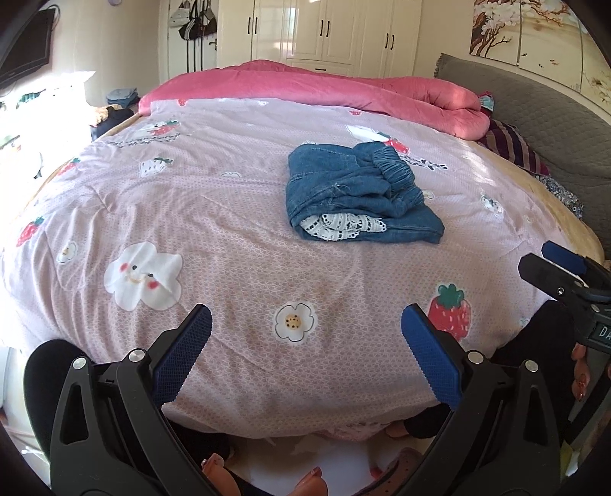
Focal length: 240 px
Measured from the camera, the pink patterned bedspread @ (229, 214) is 0.257 metres away.
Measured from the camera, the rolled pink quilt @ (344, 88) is 0.693 metres away.
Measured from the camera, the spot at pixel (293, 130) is 0.487 metres away.
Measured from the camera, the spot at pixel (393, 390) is 0.169 metres away.
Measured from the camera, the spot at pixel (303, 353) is 0.167 metres away.
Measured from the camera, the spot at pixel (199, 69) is 2.344 metres away.
